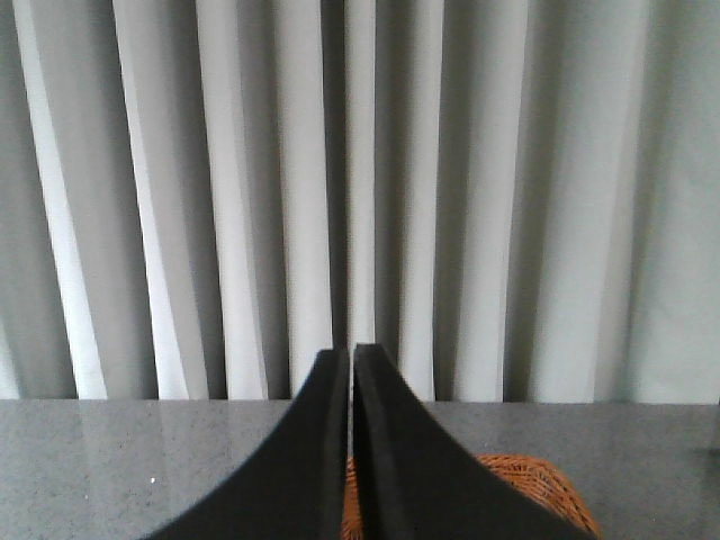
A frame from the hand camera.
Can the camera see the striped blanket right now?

no

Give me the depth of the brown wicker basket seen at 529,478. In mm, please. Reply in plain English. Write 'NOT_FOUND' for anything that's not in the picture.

Roughly 534 mm.

